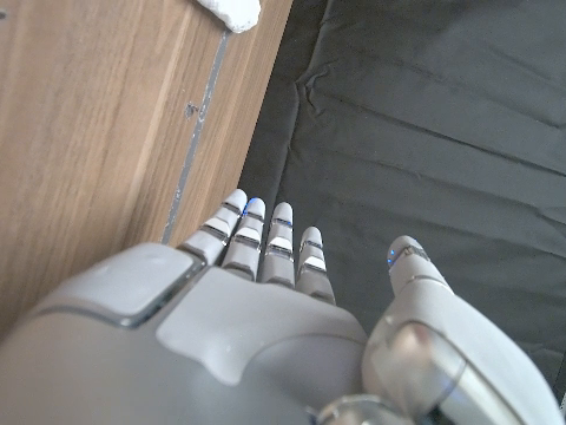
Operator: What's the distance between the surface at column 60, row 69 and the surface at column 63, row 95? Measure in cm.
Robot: 1.0cm.
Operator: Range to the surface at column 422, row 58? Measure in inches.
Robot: 21.0in.
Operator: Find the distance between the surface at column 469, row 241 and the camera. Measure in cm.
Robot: 53.9cm.
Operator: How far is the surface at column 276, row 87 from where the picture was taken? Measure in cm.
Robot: 54.4cm.
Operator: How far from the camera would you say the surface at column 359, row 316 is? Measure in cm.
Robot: 55.1cm.
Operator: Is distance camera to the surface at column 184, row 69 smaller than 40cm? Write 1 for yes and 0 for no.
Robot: 1
